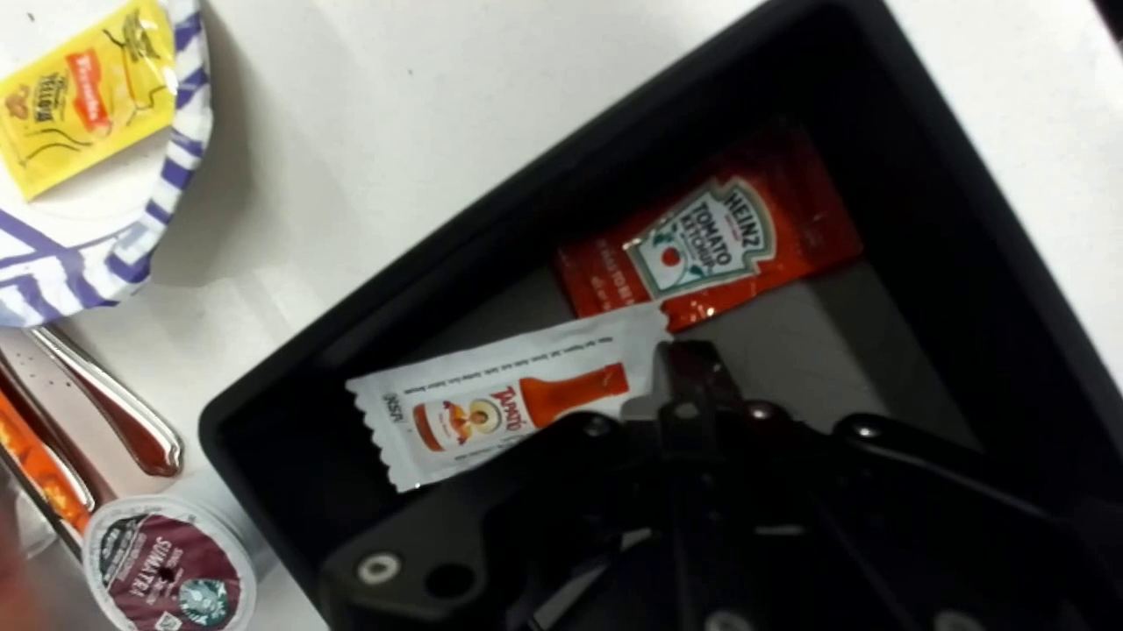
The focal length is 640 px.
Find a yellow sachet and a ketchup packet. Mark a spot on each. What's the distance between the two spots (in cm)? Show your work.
Yellow sachet: at (91, 95), depth ≈ 18.5 cm
Ketchup packet: at (750, 229), depth ≈ 15.9 cm
Difference in the image plane ≈ 18.6 cm
Depth difference = 18.5 − 15.9 = 2.6 cm
Straight-line distance = √(difference in the image plane² + depth difference²) = √(18.6² + 2.6²) = 18.8 cm
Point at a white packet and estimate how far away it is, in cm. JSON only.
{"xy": [454, 406], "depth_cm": 17.8}
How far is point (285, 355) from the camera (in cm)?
14.5
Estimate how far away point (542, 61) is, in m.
0.168
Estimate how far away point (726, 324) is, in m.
0.172
